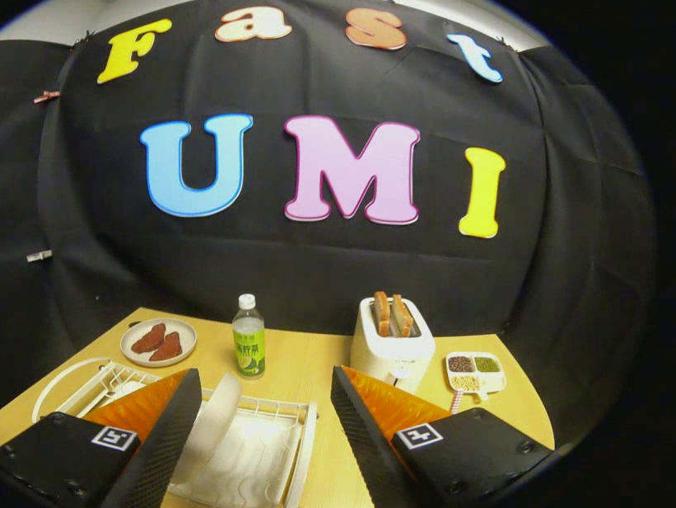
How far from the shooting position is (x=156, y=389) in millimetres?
92

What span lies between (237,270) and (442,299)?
24.57 inches

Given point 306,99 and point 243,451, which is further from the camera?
point 306,99

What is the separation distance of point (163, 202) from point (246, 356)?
528 millimetres

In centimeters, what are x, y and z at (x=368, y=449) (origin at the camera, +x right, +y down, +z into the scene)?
(1.8, 8.2, 7.5)

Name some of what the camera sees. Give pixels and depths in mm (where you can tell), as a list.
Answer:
- white round plate [211, 425]
- cream-coloured toaster [392, 351]: 398 mm
- light wooden tabletop [314, 359]: 570 mm
- white wire dish rack [265, 458]

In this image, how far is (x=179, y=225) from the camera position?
25.45 inches

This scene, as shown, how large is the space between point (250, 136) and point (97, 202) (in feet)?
1.83

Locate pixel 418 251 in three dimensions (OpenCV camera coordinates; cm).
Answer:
(23.0, -0.8, 74.1)

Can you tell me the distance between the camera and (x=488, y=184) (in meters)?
0.71

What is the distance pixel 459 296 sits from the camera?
2.622ft

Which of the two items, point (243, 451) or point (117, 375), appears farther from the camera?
point (117, 375)

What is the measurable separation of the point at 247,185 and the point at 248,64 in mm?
419

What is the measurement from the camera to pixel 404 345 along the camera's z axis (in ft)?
1.35

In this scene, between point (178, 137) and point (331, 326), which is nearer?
point (178, 137)

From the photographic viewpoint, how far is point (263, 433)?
330mm

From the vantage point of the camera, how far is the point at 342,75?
1.904ft

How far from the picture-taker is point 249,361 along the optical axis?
459mm
